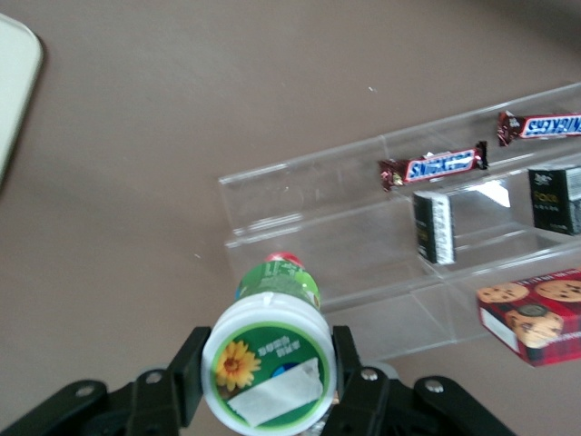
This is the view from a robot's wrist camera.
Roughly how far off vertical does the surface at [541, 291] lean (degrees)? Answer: 2
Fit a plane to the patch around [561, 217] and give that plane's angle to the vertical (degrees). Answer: 9
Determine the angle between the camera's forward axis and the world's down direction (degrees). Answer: 7
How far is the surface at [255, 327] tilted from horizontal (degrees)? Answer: 3
